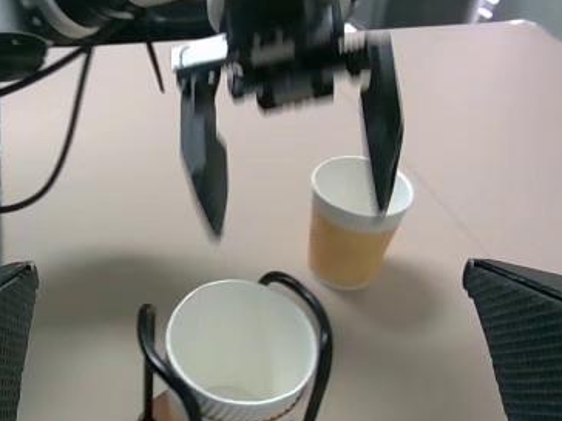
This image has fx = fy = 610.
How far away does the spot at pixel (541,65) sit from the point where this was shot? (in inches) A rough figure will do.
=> Around 34 in.
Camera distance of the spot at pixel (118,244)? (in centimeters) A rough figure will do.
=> Around 47 cm.
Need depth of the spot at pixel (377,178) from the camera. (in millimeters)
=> Around 279 mm.
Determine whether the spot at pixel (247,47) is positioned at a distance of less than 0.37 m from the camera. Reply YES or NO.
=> YES.
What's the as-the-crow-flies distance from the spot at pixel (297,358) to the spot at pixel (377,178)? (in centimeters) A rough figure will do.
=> Around 9 cm.
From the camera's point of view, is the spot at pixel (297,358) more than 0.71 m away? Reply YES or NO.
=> NO.
